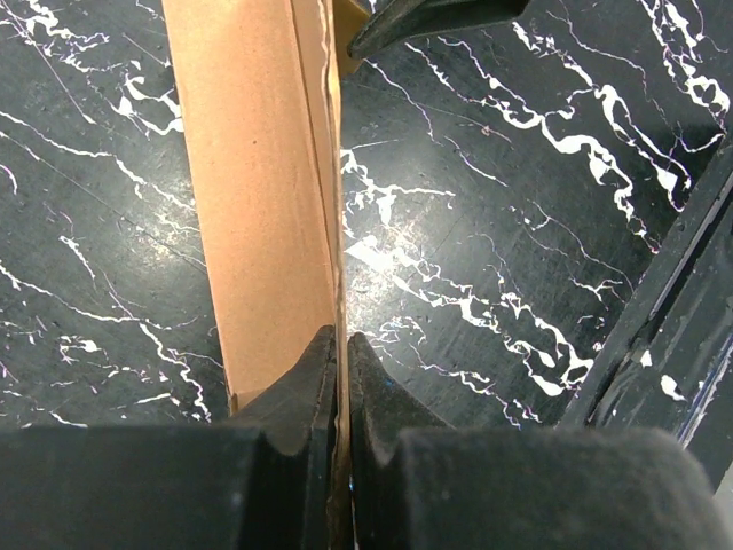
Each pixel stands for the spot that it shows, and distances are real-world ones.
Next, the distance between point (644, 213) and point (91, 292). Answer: ~371 mm
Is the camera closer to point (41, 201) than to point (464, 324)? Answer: Yes.
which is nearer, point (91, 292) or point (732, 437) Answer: The nearer one is point (91, 292).
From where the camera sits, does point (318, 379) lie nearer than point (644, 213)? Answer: Yes.
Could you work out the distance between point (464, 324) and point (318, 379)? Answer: Close to 237 mm.
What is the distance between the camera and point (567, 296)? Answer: It's roughly 349 mm from the lens.
